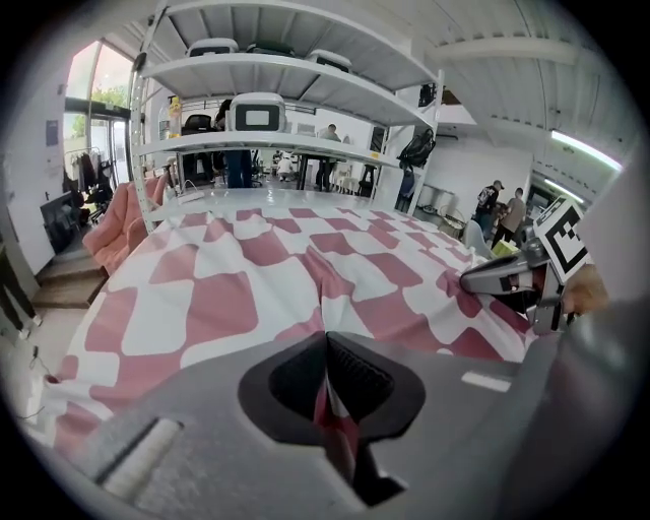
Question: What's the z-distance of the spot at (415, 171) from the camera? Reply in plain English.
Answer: The camera is separated from the spot at (415, 171) by 3.4 ft.

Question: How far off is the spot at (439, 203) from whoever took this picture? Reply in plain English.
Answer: In camera coordinates, the spot at (439, 203) has a depth of 12.6 ft.

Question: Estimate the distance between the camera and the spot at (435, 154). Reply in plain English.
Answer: The spot at (435, 154) sits 11.7 ft from the camera.

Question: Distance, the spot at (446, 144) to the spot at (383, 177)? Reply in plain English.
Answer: The distance separating the spot at (446, 144) and the spot at (383, 177) is roughly 13.4 ft.

